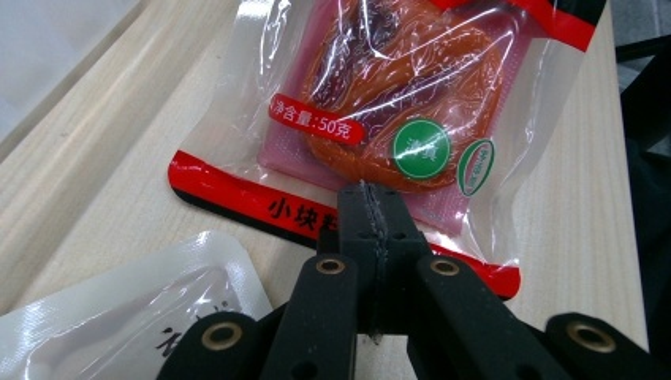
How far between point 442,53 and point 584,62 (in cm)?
11.1

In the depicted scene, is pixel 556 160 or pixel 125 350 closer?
pixel 125 350

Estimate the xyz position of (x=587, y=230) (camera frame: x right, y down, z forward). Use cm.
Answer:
(9.5, 1.5, 12.7)

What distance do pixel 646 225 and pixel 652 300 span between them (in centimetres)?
4.5

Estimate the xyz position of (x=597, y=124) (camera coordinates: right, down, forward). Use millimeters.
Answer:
(117, -29, 150)

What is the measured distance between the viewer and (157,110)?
0.388 ft

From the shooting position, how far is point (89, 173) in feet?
0.348

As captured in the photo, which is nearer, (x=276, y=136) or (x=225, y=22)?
(x=276, y=136)

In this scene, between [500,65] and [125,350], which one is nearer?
[125,350]

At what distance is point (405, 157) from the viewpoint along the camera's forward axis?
0.101 meters

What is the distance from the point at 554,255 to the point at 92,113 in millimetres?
167

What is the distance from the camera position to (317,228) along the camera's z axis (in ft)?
0.347

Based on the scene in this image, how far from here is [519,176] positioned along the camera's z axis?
0.132 meters

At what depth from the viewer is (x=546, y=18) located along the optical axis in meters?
0.104

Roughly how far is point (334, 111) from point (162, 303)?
70 mm

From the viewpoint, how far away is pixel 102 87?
0.119 m

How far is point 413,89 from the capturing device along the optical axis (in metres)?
0.103

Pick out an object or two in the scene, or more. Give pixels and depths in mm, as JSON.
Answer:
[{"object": "white pouch", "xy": [119, 315], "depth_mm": 83}]
